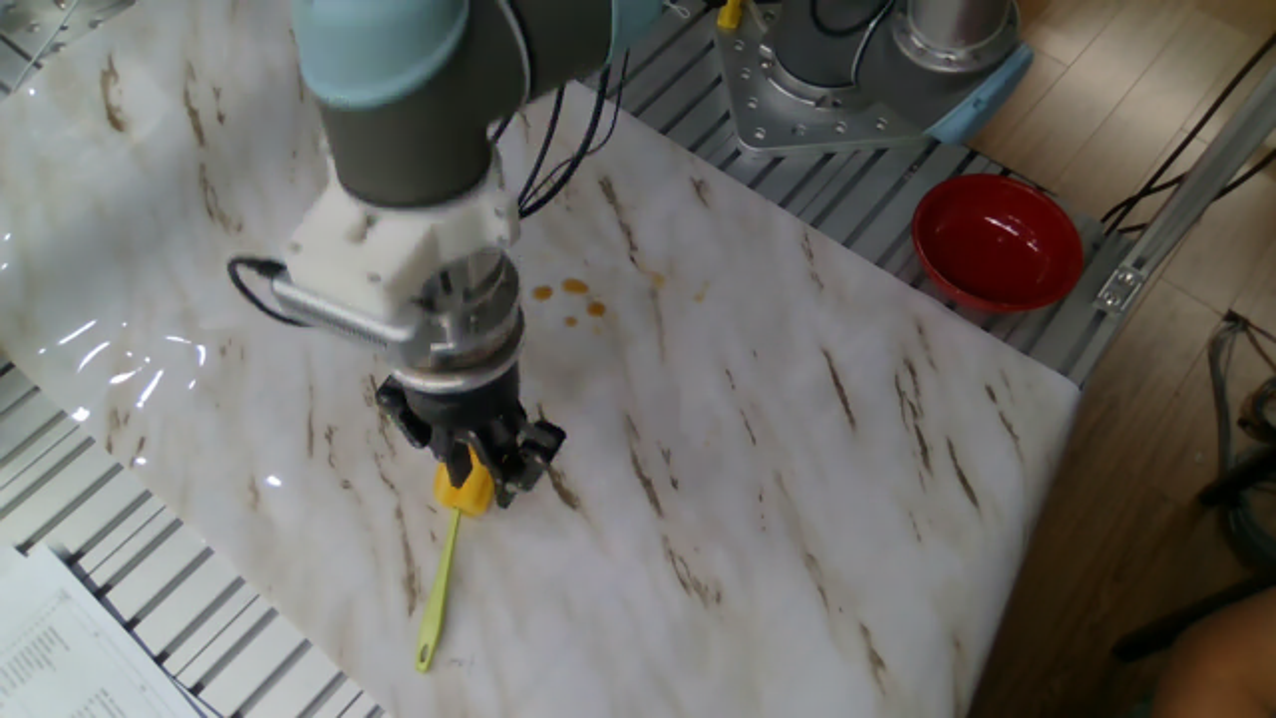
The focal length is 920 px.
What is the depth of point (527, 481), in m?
0.626
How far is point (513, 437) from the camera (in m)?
0.635
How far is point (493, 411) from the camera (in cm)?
57.4
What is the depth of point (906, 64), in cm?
86.2
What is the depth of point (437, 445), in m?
0.649
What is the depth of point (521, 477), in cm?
62.6
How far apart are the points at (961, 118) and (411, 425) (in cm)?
58.5
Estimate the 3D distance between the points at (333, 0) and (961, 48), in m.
0.618
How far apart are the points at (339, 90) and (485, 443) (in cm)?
27.3
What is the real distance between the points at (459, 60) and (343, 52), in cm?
5.0
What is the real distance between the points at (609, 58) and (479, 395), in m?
0.210
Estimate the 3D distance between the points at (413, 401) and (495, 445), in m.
0.082
